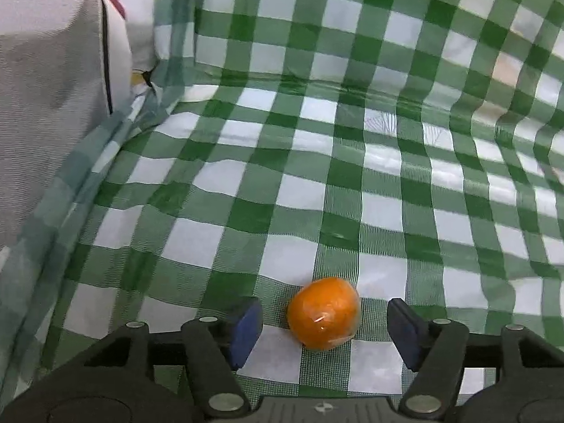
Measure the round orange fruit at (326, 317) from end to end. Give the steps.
Physical span ≈ 3.4 cm
Endpoints: (308, 285), (342, 343)
Span in the image = sqrt((342 - 308)^2 + (343 - 285)^2) = 67 px
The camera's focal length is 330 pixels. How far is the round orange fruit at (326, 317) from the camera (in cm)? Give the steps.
Distance = focal length * physical span / span in the image = 330 * 3.4 / 67 = 16.7 cm
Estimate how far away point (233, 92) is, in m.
0.298
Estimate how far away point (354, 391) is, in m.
0.162
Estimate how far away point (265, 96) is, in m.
0.304
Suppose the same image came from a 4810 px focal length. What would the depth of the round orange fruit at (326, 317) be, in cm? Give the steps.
Distance = focal length * physical span / span in the image = 4810 * 3.4 / 67 = 244.1 cm
